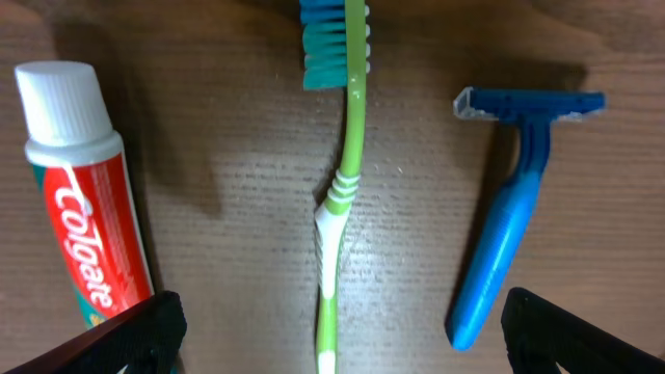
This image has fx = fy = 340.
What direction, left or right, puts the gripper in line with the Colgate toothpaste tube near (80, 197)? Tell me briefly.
left
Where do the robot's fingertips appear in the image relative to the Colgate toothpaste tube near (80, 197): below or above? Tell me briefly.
In the image, the robot's fingertips are below the Colgate toothpaste tube near (80, 197).
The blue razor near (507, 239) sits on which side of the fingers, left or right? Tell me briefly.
It's right for the blue razor near (507, 239).
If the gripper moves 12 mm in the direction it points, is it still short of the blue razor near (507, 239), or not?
Yes.
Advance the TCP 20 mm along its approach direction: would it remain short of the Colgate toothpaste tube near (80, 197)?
No.
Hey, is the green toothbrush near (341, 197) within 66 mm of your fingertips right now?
Yes.
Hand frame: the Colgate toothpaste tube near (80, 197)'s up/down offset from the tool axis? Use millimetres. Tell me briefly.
Looks like 30 mm up.
